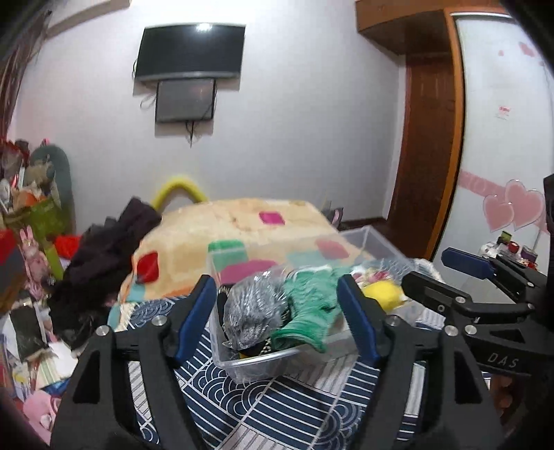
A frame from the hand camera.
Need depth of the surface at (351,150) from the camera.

181 cm.

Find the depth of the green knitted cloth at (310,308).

About 17 cm.

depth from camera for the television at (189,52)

The depth is 97 cm.

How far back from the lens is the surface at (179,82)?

Depth: 104 cm.

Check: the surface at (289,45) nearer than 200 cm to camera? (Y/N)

Y

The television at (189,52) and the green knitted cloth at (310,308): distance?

They're about 156 cm apart.

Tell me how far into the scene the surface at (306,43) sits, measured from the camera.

Close to 125 cm.

